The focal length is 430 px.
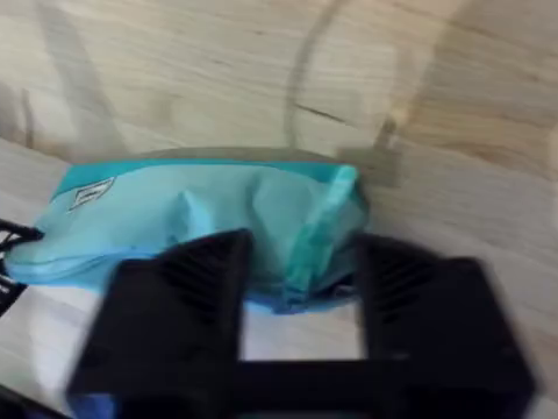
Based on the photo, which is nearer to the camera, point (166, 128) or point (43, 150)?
point (166, 128)

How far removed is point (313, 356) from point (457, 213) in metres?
0.154

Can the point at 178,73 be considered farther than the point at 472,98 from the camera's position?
Yes

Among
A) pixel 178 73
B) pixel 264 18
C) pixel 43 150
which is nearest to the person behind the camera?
pixel 264 18

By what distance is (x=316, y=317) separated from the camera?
1.008 feet

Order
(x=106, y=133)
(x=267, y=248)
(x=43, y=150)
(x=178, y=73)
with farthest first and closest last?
(x=43, y=150), (x=106, y=133), (x=178, y=73), (x=267, y=248)

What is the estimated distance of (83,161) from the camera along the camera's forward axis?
1.052 ft

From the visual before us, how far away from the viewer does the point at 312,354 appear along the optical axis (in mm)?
321

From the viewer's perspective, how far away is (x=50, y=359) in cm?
42.6

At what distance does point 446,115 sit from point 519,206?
66 mm

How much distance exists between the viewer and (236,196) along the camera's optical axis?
231 mm

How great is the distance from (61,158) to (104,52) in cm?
9.3

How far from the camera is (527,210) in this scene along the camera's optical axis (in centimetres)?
23.3

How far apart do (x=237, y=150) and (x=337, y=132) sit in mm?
67

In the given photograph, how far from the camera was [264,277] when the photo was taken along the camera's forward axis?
0.215m

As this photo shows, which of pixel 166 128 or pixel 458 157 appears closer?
pixel 458 157

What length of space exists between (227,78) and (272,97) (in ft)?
0.101

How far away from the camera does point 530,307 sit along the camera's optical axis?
253 millimetres

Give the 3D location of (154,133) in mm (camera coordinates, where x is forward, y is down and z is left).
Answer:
(292, -52, 85)

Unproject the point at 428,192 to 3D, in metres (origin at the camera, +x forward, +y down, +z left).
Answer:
(0.247, -0.010, -0.088)

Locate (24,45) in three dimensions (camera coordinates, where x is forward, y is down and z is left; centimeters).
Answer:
(29.9, -11.3, 17.5)

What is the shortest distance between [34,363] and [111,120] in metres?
0.288

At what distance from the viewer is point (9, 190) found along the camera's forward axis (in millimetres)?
355
